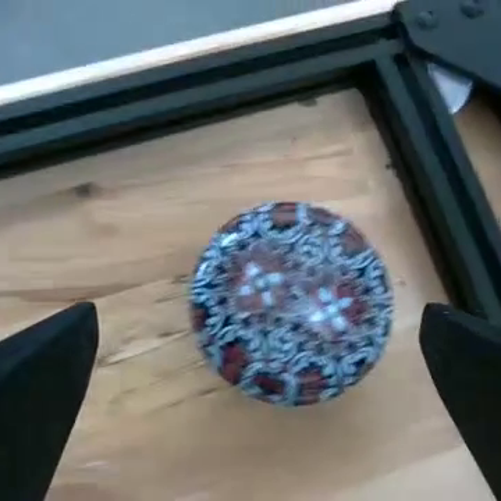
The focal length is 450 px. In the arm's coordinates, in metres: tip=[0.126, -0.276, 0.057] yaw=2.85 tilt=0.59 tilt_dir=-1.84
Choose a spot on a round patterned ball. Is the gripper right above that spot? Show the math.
Round patterned ball: at (290, 302)
Going straight down, the gripper lands at: (267, 332)
Offset right in the picture ≈ 0.007 m
Offset up in the picture ≈ 0.008 m
Picture right, in the arm's axes = (cos(yaw), sin(yaw)) = (cos(2.85), sin(2.85)) = (-0.958, 0.287)
Picture up, in the arm's axes = (-sin(yaw), cos(yaw)) = (-0.287, -0.958)
Move = offset right × picture right + offset up × picture up = 0.007 × (-0.958, 0.287) + 0.008 × (-0.287, -0.958) = (-0.009, -0.006) m
Target = tip + move = (0.126, -0.276) + (-0.009, -0.006) = (0.117, -0.282) m
Distance to move = √((-0.009)² + (-0.006)²) = 0.011 m
Lined up (within 0.02 m)? 0.011 < 0.02, so yes
